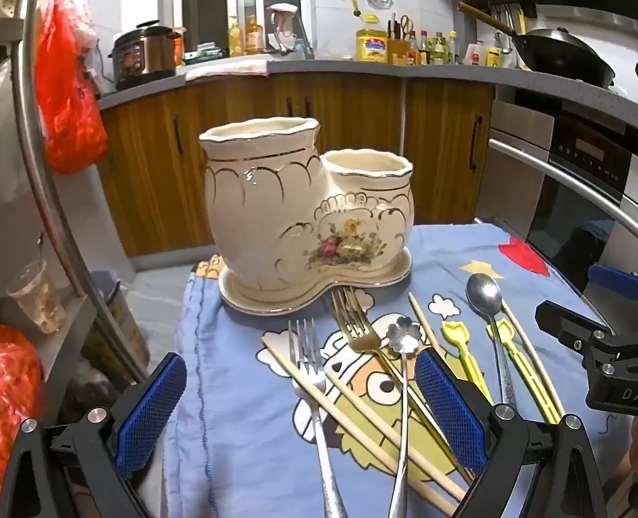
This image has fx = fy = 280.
the point at (169, 171) ↔ the point at (93, 165) distance (cm) ... 33
depth at the point at (499, 113) (cm) ... 52
farther one between the point at (235, 433) and the point at (169, 171) ... point at (169, 171)
